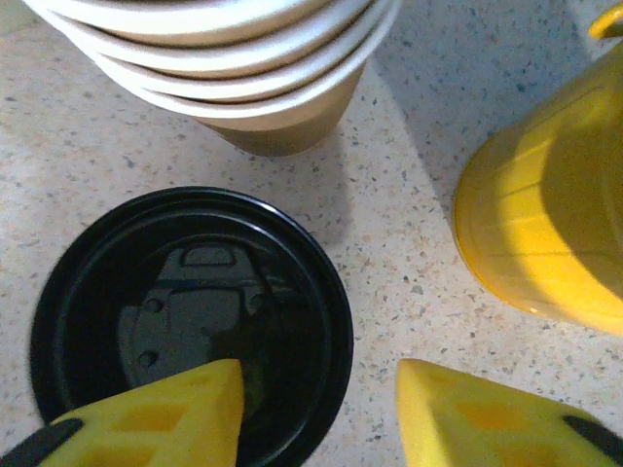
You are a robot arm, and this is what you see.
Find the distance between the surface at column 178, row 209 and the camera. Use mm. 111 mm.
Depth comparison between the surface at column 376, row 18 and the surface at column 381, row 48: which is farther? The surface at column 381, row 48.
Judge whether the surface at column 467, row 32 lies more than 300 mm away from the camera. Nope.
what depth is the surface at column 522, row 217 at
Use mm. 116 mm.
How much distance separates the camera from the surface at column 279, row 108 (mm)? 89 mm.
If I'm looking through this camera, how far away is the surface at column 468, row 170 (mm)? 170 mm.
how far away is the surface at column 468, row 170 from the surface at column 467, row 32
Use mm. 70 mm.
